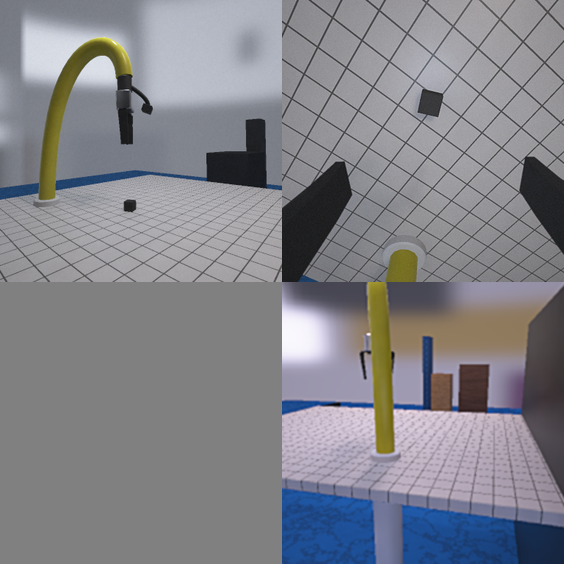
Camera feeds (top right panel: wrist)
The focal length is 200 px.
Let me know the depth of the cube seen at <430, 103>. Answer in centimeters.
Approximately 28.4 cm
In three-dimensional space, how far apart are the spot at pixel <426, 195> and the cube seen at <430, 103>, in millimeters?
Approximately 182 mm
